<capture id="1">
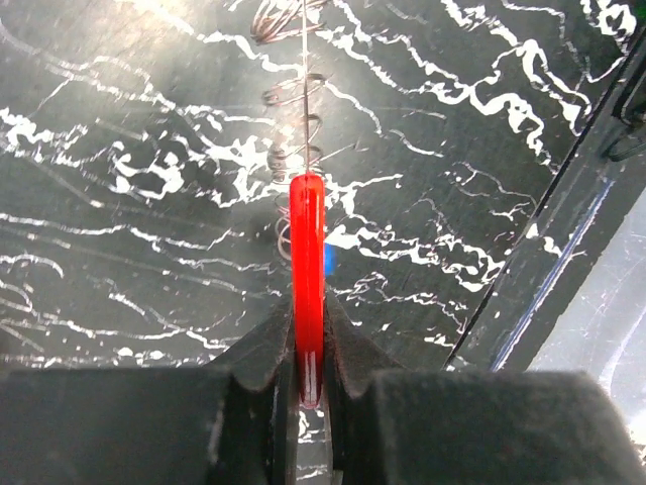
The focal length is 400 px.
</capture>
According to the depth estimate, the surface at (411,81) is 286 millimetres from the camera.
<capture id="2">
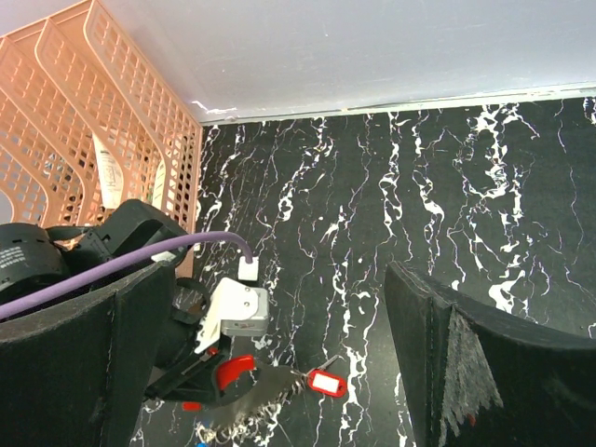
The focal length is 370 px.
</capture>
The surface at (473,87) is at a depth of 549 millimetres.
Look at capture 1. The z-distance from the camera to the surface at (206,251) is 281 millimetres.
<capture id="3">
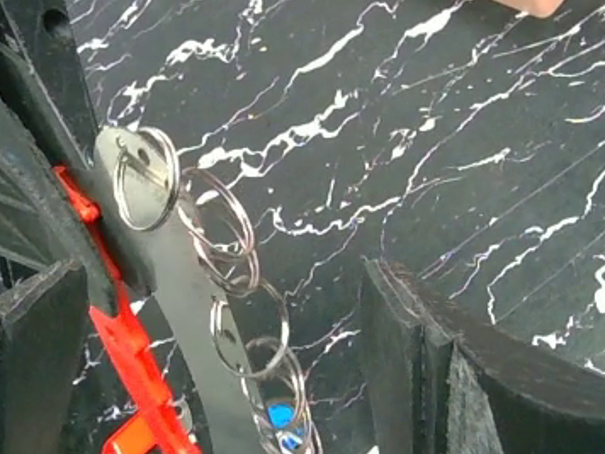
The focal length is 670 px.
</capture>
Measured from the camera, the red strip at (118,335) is 210 millimetres away.
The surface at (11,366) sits 97 millimetres from the camera.
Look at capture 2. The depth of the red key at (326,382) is 427 millimetres.
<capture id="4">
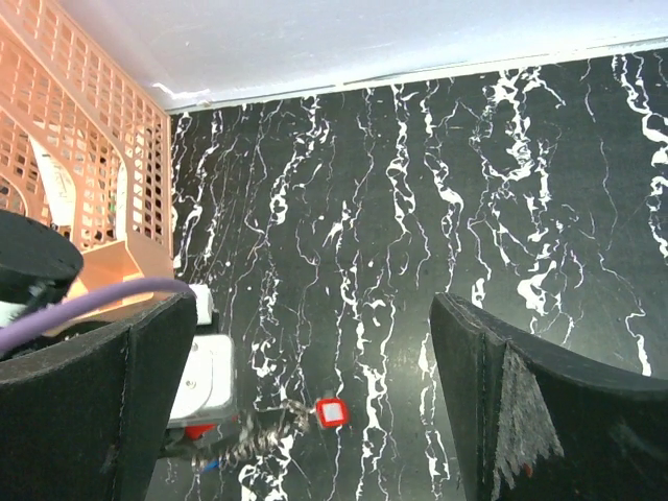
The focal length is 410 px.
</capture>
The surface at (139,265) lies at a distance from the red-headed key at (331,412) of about 284 millimetres.
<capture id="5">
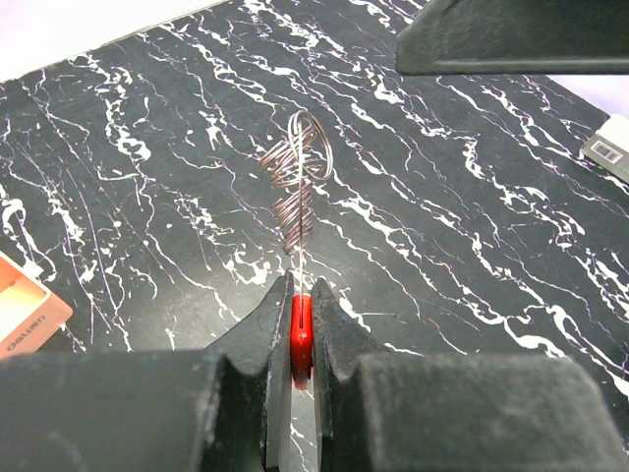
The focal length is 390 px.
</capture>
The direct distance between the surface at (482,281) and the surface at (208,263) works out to 265 millimetres.
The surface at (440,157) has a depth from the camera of 456 millimetres.
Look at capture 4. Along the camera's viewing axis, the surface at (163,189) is 590 millimetres out.
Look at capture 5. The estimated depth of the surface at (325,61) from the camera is 527 millimetres.
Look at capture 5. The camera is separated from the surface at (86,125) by 427 millimetres.
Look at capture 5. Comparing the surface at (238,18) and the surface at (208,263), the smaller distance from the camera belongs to the surface at (208,263).
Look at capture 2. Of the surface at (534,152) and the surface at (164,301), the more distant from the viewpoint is the surface at (534,152).
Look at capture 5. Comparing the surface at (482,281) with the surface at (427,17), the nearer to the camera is the surface at (427,17).
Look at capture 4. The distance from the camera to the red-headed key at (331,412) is 424 millimetres.
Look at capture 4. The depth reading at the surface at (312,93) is 593 millimetres.
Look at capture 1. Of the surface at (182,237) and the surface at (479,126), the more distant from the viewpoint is the surface at (479,126).
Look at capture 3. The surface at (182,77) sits 487 millimetres from the camera.
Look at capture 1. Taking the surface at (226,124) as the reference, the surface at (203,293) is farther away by 39 millimetres.
